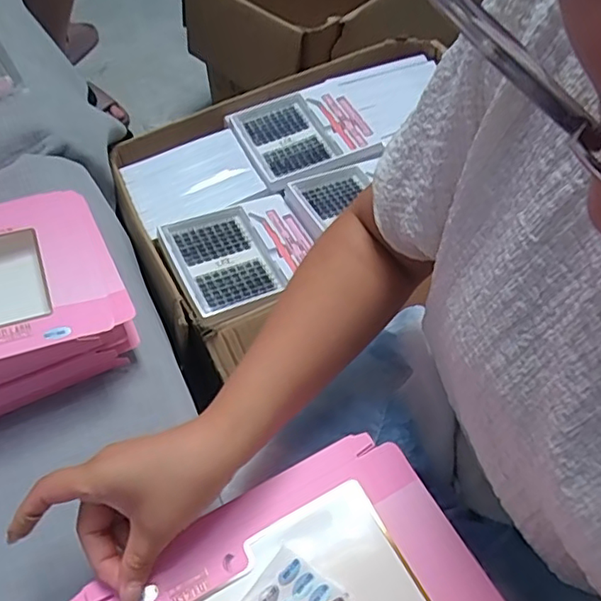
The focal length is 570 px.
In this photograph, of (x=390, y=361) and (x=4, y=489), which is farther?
(x=390, y=361)

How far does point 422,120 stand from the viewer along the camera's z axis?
13.71 inches

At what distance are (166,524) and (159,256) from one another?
1.484 feet

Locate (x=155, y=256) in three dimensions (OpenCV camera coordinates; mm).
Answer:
(-185, -56, 724)

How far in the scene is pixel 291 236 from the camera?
73.3 cm

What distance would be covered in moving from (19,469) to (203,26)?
2.973 feet

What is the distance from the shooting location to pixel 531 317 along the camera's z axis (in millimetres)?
276

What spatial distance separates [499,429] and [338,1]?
1.281 m

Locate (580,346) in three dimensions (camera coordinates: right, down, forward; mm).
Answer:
(126, 21, 255)

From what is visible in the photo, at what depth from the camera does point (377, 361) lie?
515mm

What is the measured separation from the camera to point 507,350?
11.35 inches

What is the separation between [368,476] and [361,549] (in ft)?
0.161

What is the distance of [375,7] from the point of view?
975 mm

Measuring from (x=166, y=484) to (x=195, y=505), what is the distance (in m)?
0.022

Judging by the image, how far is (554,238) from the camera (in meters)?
0.258

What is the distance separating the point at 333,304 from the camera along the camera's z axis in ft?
1.314

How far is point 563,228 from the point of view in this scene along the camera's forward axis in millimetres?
254

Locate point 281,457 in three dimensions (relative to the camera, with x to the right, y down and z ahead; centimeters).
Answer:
(-1.5, 12.1, 43.9)

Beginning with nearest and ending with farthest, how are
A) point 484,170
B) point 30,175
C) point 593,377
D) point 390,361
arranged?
point 593,377 → point 484,170 → point 390,361 → point 30,175

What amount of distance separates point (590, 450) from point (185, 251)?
54.2 cm

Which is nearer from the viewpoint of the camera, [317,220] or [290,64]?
[317,220]

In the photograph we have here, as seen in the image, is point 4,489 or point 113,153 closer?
point 4,489

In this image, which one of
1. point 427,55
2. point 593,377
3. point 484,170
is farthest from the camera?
point 427,55
